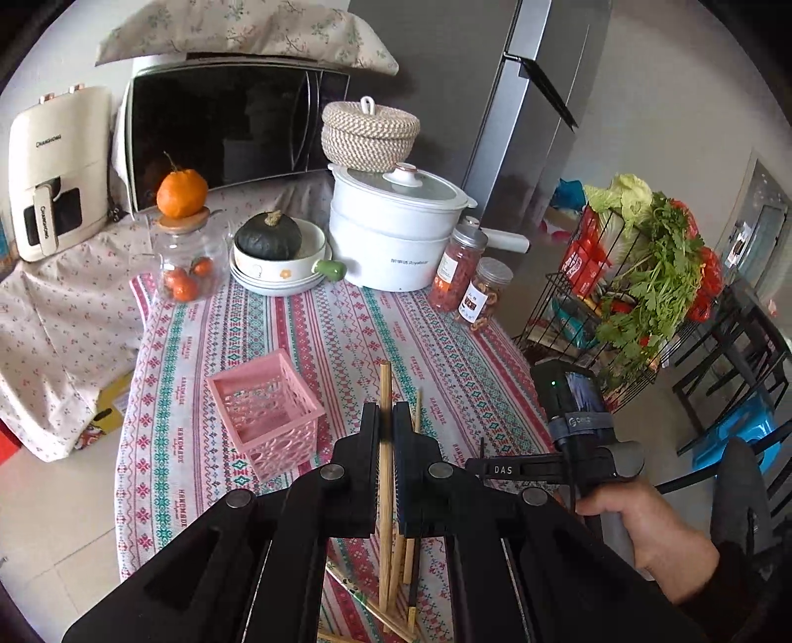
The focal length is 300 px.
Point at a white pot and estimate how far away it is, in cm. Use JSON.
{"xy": [380, 262], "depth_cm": 47.5}
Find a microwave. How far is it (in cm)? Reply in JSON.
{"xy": [235, 119], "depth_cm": 39.9}
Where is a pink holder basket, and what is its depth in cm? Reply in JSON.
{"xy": [271, 414], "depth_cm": 30.6}
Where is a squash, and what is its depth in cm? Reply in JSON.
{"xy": [268, 235], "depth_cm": 41.1}
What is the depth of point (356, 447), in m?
0.09
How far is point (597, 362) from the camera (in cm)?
49.1
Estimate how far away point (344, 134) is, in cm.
40.8
